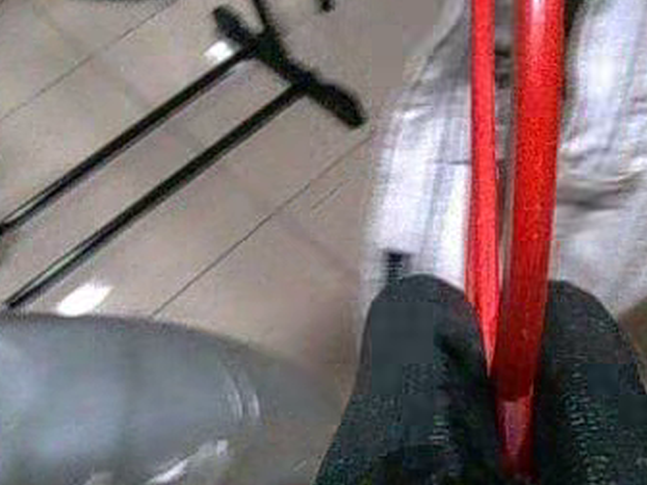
[request] What distance separates the point at (264, 418) from the camera?
Options: 282 millimetres | 566 millimetres | 400 millimetres | 199 millimetres
[reply] 400 millimetres
[request] For this image, determine the depth of the point at (212, 264).
Options: 1085 millimetres | 2101 millimetres
[reply] 1085 millimetres
[request] Compute the depth difference, the point at (299, 420) minus the point at (62, 453).
Options: 402 millimetres | 208 millimetres | 108 millimetres
[reply] 108 millimetres
[request] how far the point at (62, 453) from the point at (212, 264)
Options: 766 millimetres | 1464 millimetres
[reply] 766 millimetres
[request] Does the point at (607, 353) appear deeper in the image than the point at (155, 428)?
Options: No | Yes
[reply] No
